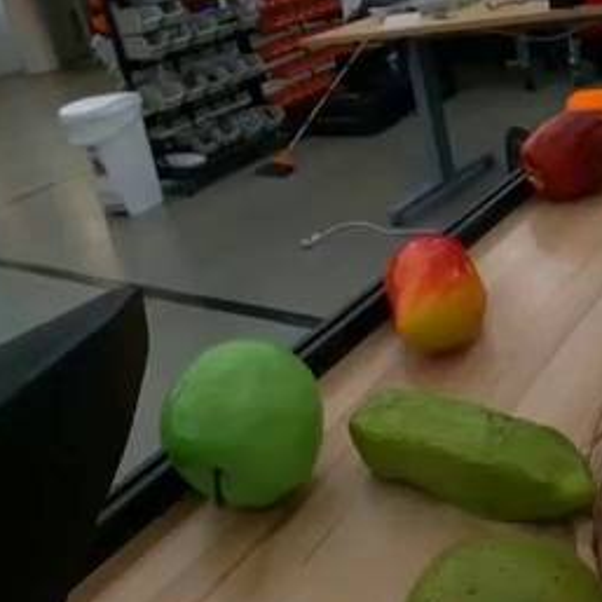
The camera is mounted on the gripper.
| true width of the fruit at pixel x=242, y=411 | 3.1 inches. |
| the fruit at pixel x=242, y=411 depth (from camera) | 14.4 inches. |
